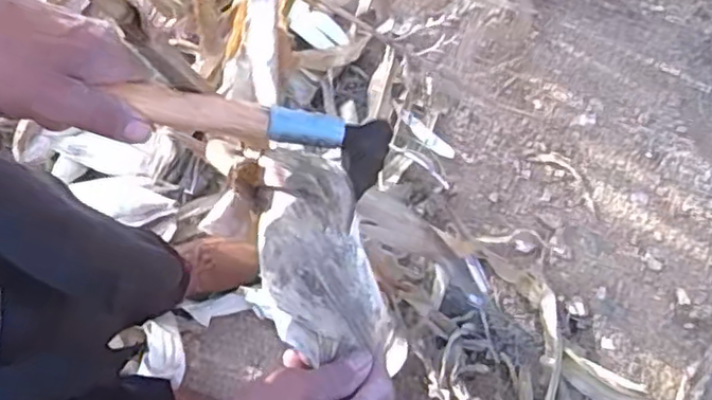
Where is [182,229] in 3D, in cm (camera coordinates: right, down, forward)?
(-34.6, 5.8, 143.2)

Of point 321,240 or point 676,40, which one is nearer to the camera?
point 321,240

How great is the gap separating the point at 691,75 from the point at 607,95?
1.039ft

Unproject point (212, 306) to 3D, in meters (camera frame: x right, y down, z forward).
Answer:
(-0.279, 0.207, 1.391)

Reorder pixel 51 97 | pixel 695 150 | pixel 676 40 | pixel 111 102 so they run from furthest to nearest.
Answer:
pixel 676 40 > pixel 695 150 > pixel 111 102 > pixel 51 97

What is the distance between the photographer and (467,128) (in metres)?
1.598

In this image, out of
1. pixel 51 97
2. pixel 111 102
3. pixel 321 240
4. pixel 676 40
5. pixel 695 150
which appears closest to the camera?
pixel 51 97

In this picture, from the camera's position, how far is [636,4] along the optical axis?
6.268ft

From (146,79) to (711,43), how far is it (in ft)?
5.960

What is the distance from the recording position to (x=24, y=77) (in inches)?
14.86

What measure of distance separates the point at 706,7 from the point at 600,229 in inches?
32.42

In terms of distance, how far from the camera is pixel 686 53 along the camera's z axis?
1.841 meters

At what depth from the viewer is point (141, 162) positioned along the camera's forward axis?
1.450 metres

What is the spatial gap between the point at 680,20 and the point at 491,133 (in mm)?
720

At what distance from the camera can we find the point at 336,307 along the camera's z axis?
475 mm

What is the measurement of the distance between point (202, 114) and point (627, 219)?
4.261 ft

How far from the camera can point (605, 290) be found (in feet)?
4.970

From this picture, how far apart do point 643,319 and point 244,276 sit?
830 millimetres

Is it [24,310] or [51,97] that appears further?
[24,310]

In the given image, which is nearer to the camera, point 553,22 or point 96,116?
point 96,116

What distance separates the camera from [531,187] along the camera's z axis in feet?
5.191

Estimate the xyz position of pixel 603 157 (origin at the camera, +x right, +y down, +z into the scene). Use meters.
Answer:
(0.549, -0.095, 1.592)

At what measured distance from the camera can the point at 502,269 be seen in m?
1.498
